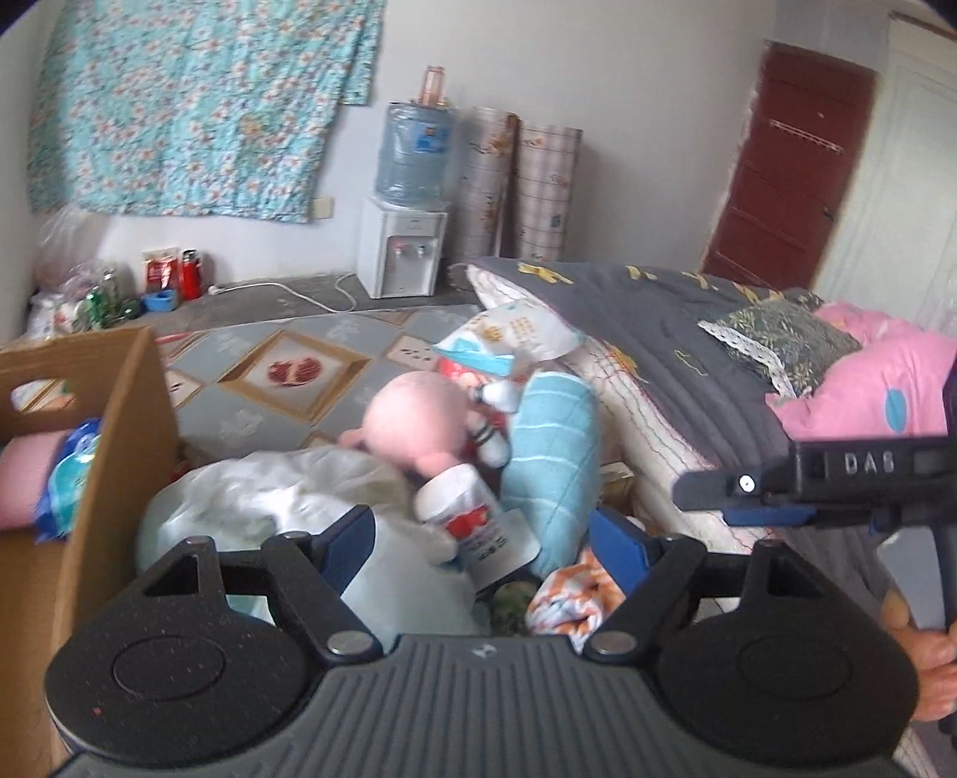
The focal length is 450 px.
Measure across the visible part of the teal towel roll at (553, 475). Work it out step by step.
Actual size ≈ 6.9 cm
Opposite edges: (503, 472), (598, 478)
Apparent size = √((598 − 503)² + (478 − 472)²) = 95 px
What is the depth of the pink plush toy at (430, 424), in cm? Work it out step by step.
Actual size ≈ 11.4 cm
Opposite edges: (371, 402), (508, 454)
Apparent size = √((508 − 371)² + (454 − 402)²) = 147 px
Distance from the camera = focal length × actual size / apparent size = 450 × 11.4 / 147 = 34.9 cm
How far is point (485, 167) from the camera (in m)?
1.561
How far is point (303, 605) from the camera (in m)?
0.068
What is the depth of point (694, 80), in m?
1.726
